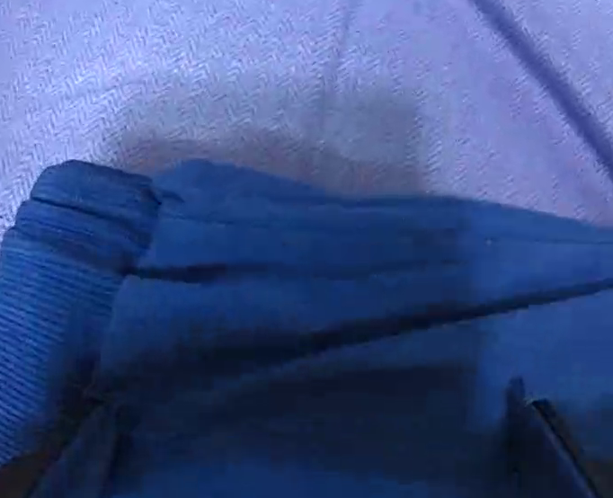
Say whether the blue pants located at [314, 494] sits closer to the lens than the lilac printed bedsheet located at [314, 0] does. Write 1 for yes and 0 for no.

1

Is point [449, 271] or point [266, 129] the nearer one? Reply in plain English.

Point [449, 271] is the nearer one.

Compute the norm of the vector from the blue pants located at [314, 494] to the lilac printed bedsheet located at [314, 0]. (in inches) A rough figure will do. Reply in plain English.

~6 in

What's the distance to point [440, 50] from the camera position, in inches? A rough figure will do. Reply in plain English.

Roughly 7 in from the viewpoint.

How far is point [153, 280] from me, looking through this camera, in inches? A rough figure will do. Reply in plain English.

Approximately 5 in.

